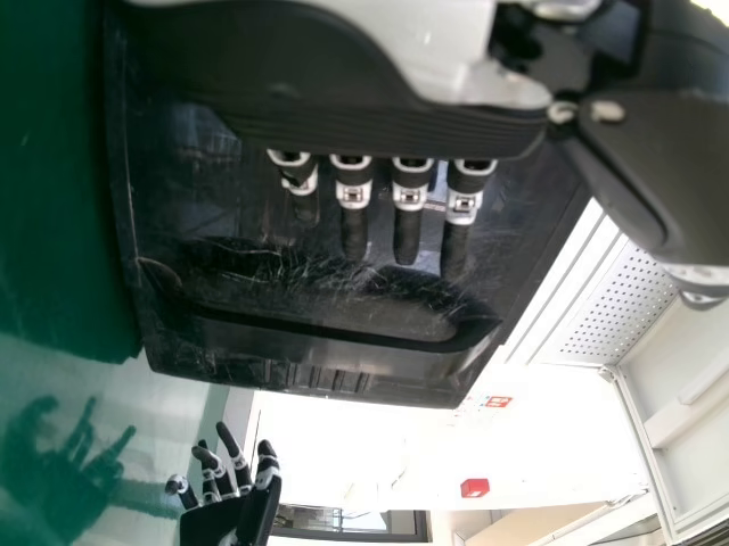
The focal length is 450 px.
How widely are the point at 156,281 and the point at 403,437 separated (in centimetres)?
109.9

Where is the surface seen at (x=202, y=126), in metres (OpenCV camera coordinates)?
(-0.080, -0.064, 0.192)

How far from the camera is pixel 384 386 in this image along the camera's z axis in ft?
1.052

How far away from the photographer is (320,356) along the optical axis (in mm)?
278

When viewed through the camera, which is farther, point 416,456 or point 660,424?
point 416,456

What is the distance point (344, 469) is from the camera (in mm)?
1255

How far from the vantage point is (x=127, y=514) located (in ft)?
0.971

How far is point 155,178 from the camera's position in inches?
8.12

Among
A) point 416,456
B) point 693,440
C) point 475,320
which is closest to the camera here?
point 475,320

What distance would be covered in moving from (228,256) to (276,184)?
0.054 meters

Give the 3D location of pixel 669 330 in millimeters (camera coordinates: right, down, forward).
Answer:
(664, 150, 860)

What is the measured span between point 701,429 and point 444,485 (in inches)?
31.36

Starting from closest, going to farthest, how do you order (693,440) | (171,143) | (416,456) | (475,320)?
(171,143) → (475,320) → (693,440) → (416,456)

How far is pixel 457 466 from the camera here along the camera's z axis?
4.141 ft

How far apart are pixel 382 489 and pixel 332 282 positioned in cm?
123.1

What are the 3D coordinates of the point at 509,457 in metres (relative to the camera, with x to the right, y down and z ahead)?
(0.426, 0.610, 1.278)

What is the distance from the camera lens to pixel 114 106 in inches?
7.15

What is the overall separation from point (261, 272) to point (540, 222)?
0.510 ft

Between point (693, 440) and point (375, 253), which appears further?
point (693, 440)

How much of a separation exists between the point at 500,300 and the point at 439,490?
123.4 centimetres

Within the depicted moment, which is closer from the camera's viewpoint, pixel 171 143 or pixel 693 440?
pixel 171 143

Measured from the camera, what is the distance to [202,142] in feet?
0.644

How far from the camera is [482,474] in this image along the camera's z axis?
1.280 meters
